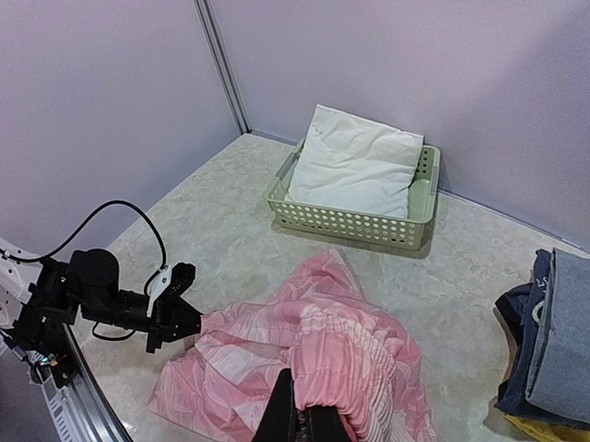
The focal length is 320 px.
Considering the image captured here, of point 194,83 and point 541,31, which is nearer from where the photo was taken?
point 541,31

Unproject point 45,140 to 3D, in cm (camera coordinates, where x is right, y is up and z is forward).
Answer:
(-55.5, 17.6, 52.7)

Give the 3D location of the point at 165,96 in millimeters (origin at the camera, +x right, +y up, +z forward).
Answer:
(-339, 320, 724)

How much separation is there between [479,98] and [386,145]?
8.38 inches

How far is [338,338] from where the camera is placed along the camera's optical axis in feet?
0.311

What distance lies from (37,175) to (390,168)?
0.779 m

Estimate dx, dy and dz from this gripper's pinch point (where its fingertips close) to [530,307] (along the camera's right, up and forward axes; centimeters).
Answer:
(29.5, -5.8, 21.9)

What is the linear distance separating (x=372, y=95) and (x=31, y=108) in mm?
722

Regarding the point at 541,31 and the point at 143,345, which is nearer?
the point at 541,31

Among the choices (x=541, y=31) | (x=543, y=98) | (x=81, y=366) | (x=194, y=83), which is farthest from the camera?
(x=194, y=83)

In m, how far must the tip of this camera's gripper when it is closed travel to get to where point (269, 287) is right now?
0.438

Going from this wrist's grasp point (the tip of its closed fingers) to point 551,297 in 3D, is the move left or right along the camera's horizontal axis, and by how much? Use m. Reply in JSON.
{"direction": "right", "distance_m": 0.303}

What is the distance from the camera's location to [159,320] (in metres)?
0.391

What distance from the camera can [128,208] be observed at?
75.5 centimetres

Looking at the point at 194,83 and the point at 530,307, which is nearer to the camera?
the point at 530,307

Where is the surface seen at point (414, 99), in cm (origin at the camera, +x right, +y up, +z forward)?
(21.5, 21.9, 51.9)

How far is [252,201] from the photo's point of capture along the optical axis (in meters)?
0.689

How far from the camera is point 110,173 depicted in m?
0.685

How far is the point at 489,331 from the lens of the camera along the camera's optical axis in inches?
15.04

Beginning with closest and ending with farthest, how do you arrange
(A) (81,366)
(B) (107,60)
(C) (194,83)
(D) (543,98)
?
1. (D) (543,98)
2. (A) (81,366)
3. (B) (107,60)
4. (C) (194,83)

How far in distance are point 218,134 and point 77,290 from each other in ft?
2.178

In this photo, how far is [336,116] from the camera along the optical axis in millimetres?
615

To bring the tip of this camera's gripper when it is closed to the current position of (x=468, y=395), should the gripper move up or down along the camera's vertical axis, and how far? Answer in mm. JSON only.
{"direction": "down", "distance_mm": 181}

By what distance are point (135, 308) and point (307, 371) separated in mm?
391

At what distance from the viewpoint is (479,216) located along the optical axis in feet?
1.729

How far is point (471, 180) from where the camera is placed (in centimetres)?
54.6

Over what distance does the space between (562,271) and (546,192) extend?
218 mm
